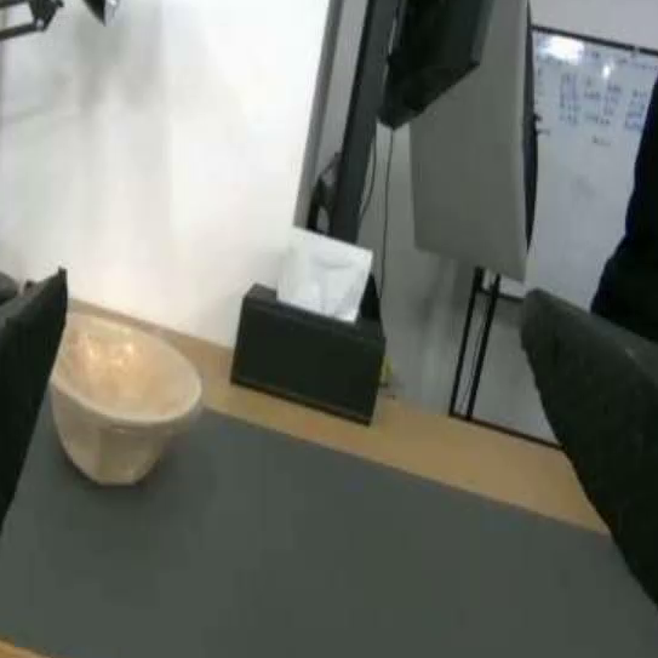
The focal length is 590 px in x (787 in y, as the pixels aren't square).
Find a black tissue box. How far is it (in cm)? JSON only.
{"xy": [305, 358], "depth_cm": 78.0}
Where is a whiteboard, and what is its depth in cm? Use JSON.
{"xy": [593, 85], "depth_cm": 246.5}
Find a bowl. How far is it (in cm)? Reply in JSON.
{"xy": [124, 390], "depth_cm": 58.6}
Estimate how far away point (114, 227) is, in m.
0.970
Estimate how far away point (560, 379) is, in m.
0.113
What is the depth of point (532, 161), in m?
1.900
